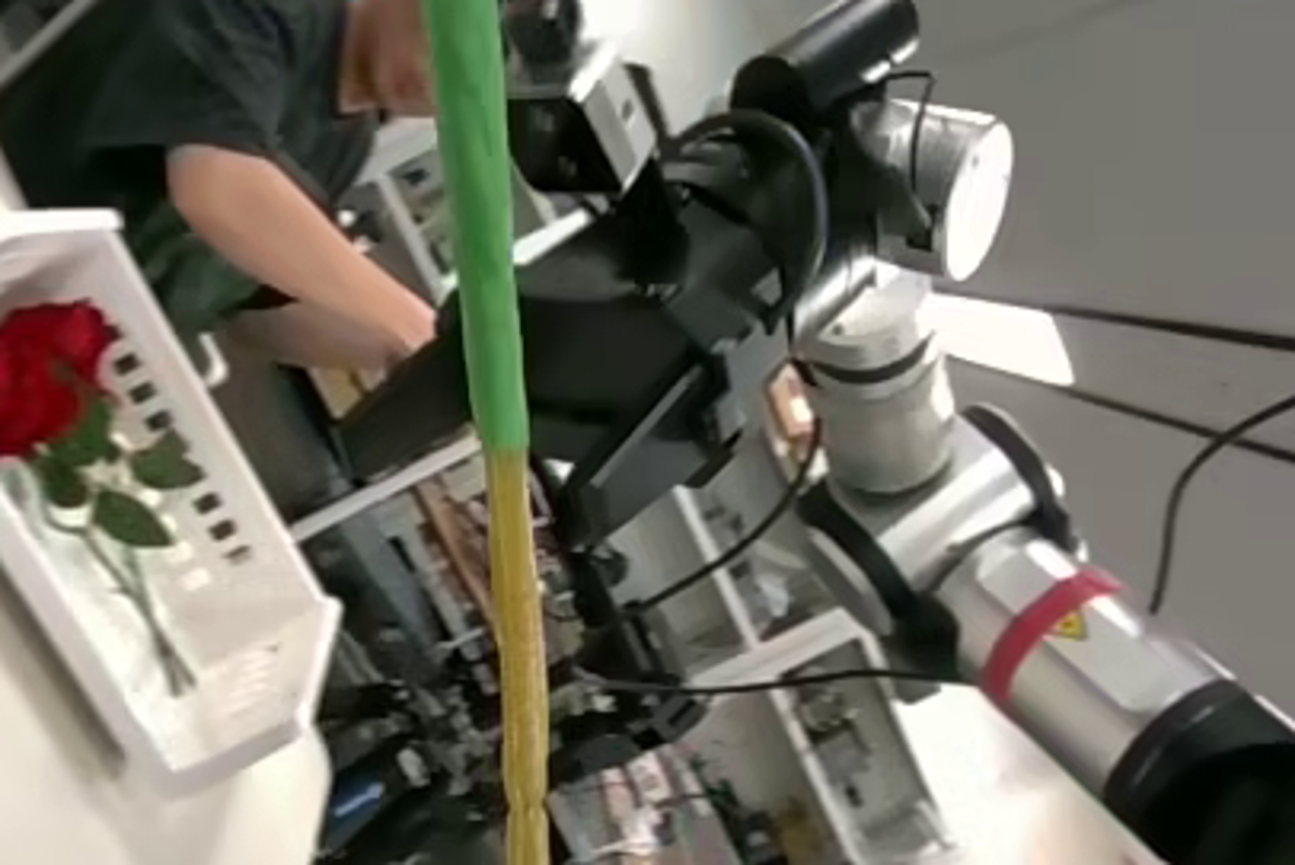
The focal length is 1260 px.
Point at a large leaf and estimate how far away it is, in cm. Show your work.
Location: (116, 515)
Edge pixels: (93, 503), (170, 541)
Span in the image = √((170 - 93)² + (541 - 503)²) = 86 px
True span ≈ 5.9 cm
Distance = focal length · true span / span in the image = 1260 · 5.9 / 86 = 86.4 cm
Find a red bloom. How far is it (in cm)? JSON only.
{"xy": [30, 381], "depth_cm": 76.1}
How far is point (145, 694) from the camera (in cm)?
86.6
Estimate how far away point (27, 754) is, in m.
0.71
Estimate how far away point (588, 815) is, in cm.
335.7
